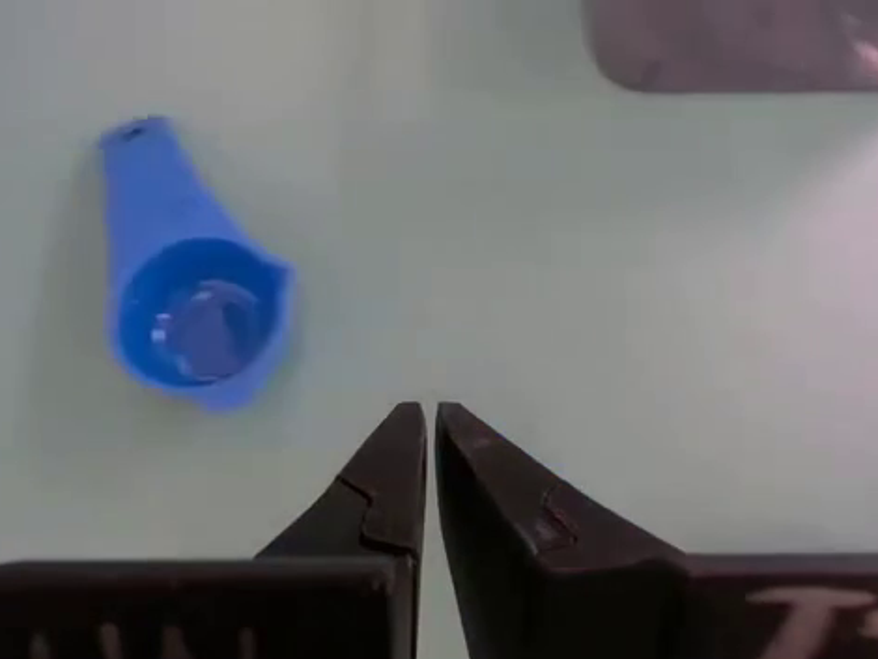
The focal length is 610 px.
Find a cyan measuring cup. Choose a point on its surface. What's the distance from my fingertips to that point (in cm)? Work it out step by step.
Where the fingertips would meet: at (439, 437), depth ≈ 10.9 cm
Cyan measuring cup: at (202, 292), depth ≈ 22.9 cm
Forward = object depth - fingertip depth = 22.9 - 10.9 = 12.0 cm
Right of the fingertips ≈ -7.7 cm
Down from the fingertips ≈ -3.4 cm
Distance = √(forward² + right² + down²) = √(12.0² + (-7.7)² + (-3.4)²) = 14.7 cm
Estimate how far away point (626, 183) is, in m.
0.263
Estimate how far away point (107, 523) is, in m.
0.215
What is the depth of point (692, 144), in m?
0.270
